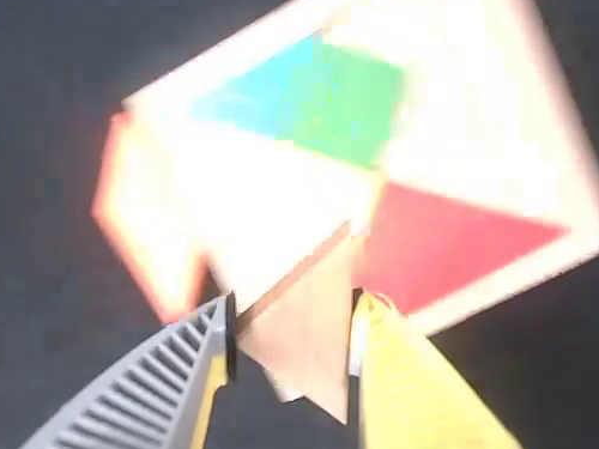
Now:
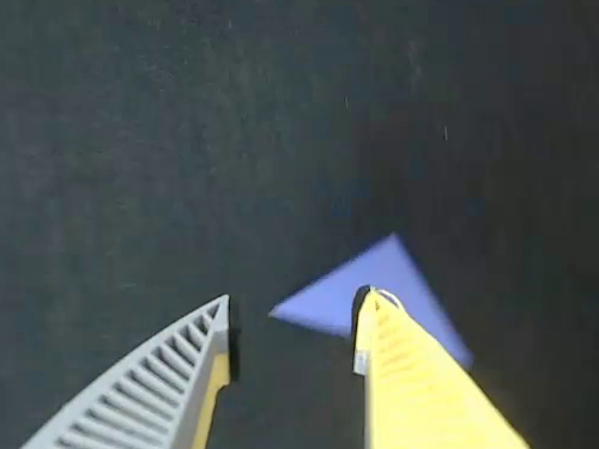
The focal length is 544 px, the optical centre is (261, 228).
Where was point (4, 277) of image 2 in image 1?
out of view
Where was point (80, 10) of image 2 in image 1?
out of view
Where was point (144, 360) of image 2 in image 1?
on the gripper
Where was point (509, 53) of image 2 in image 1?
out of view
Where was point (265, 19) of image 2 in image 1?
out of view
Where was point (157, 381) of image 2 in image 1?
on the gripper
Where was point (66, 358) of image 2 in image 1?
out of view
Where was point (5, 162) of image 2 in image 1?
out of view
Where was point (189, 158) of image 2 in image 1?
out of view
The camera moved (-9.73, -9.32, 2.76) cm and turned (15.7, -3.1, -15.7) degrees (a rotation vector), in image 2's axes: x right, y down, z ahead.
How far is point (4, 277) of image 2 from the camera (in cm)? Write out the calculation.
In image 1: out of view, so can't triangulate
Estimated depth ~ 18.5 cm
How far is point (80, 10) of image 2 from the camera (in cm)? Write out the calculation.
In image 1: out of view, so can't triangulate
Estimated depth ~ 19.6 cm
